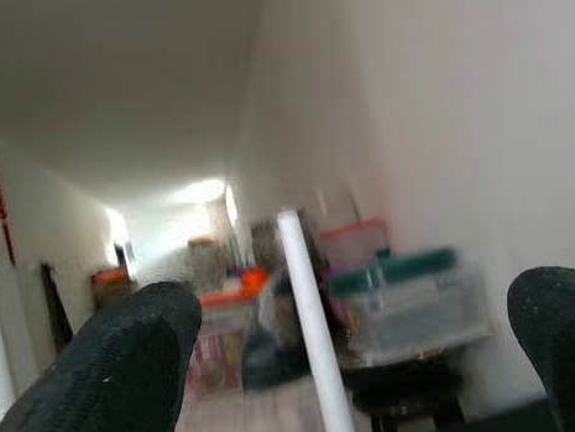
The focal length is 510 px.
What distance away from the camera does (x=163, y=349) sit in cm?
8.1

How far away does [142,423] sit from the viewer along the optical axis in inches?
2.87

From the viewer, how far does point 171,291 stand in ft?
0.31

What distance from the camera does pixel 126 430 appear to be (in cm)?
6.9

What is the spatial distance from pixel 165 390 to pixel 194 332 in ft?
0.06

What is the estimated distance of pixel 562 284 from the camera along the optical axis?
0.08 m

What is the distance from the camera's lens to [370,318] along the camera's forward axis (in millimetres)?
1122

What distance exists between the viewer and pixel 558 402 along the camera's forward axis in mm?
79

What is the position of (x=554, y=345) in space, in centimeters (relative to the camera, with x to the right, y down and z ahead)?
(4.3, 2.1, 7.8)

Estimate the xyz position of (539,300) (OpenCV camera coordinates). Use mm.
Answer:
(44, 15, 85)

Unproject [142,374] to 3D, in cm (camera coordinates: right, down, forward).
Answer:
(-2.1, 2.3, 7.4)

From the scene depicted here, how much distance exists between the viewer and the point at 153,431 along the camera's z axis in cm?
7.6

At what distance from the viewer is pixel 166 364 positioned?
0.268 feet
